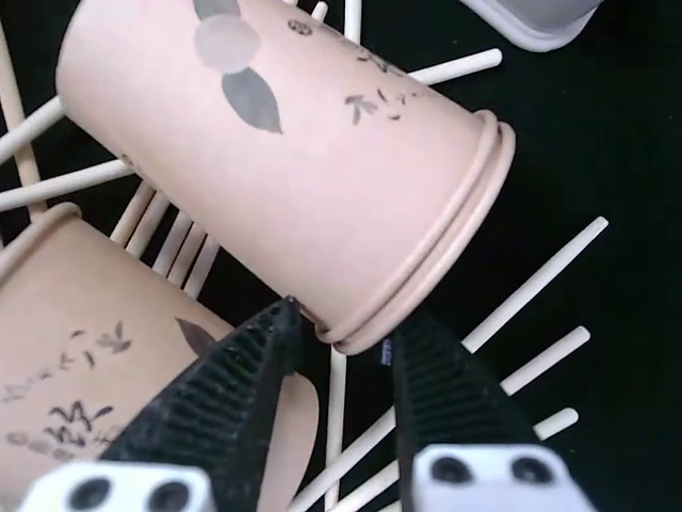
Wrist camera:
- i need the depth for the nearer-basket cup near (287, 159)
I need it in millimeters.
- It's roughly 110 mm from the lens.
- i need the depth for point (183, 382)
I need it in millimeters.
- It's roughly 99 mm from the lens.
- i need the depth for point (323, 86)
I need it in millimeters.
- It's roughly 111 mm from the lens.
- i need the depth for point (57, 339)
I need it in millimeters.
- It's roughly 109 mm from the lens.
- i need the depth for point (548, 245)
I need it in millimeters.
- It's roughly 175 mm from the lens.
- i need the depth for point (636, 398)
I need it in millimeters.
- It's roughly 179 mm from the lens.
